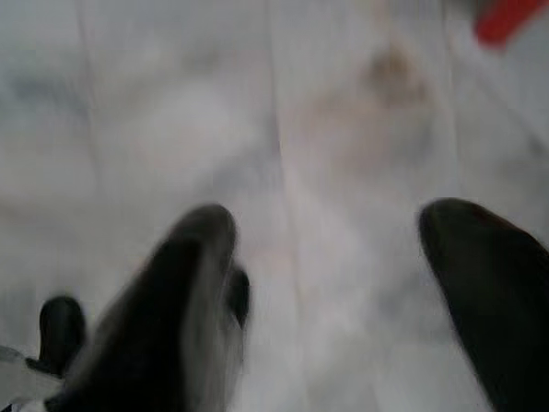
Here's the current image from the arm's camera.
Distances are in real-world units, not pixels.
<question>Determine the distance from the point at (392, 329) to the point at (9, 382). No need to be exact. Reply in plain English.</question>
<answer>My estimate is 0.56 meters.</answer>
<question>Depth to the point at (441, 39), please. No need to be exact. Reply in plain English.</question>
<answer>Approximately 0.67 meters.</answer>
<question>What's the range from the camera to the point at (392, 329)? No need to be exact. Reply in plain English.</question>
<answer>The camera is 0.65 meters from the point at (392, 329).</answer>
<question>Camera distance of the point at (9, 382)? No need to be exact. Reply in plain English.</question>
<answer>Looks like 0.41 meters.</answer>
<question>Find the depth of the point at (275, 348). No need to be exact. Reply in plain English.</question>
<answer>It's 0.65 meters away.</answer>
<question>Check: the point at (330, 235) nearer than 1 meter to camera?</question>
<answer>yep</answer>
